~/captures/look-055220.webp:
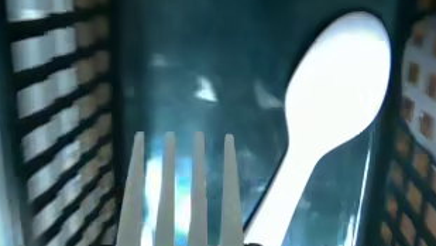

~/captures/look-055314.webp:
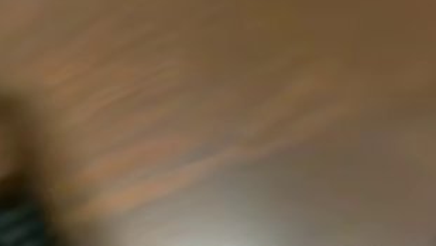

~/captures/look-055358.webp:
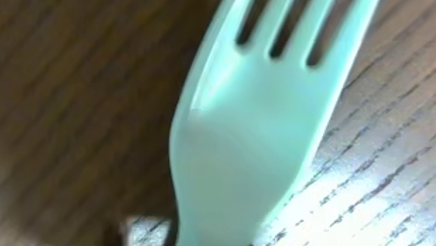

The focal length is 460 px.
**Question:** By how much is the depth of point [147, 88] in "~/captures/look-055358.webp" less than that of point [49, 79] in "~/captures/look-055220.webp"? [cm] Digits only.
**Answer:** 4.2

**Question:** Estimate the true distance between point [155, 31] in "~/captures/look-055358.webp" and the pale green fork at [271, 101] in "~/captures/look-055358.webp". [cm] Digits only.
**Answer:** 2.3

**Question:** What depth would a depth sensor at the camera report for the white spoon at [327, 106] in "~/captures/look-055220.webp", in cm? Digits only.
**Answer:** 17.6

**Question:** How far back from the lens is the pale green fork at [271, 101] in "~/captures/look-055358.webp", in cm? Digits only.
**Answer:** 7.9

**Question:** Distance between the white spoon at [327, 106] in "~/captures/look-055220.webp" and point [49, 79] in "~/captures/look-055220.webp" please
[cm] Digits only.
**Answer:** 10.2

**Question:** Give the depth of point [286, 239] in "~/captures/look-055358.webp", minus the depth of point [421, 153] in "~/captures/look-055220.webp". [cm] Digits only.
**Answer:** -5.6

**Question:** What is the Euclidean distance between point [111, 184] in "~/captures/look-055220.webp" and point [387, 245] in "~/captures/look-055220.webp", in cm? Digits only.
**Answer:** 10.9

